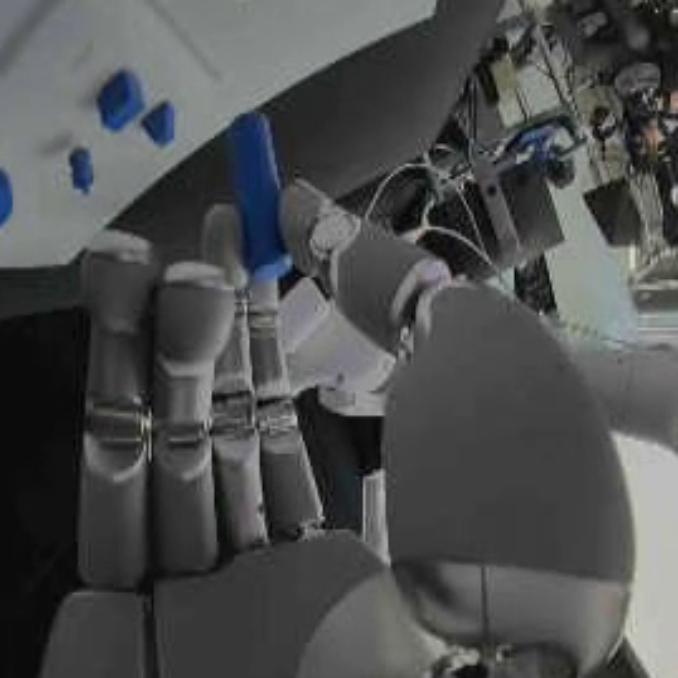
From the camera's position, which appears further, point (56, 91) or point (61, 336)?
point (61, 336)

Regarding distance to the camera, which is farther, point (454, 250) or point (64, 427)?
point (454, 250)

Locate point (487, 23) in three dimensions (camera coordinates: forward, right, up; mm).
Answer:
(249, 142, 237)

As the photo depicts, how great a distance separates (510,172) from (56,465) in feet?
5.236

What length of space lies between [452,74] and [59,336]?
936 mm

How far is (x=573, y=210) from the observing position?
2686mm

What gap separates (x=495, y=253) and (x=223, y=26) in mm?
1204

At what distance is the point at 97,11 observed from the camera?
0.093 meters

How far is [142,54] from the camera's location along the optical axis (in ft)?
0.420

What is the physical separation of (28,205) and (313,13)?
0.213 meters

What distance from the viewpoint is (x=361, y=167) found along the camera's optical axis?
0.524 meters

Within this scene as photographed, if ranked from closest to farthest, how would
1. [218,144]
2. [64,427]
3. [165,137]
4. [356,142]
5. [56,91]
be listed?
1. [56,91]
2. [165,137]
3. [218,144]
4. [356,142]
5. [64,427]

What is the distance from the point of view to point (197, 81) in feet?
0.565

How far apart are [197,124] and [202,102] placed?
2.3 cm

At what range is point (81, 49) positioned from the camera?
10.3 centimetres

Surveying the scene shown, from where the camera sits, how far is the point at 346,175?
524 millimetres

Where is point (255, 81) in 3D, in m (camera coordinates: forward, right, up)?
(0.206, -0.057, 0.144)

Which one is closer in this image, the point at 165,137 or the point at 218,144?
the point at 165,137

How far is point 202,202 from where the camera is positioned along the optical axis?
35.3 centimetres

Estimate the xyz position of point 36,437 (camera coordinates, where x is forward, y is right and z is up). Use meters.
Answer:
(0.538, -0.648, -0.171)

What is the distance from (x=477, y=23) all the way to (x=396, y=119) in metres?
0.160

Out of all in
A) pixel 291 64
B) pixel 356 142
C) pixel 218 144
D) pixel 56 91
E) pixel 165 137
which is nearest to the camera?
pixel 56 91

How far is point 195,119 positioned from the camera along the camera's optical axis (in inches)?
8.17
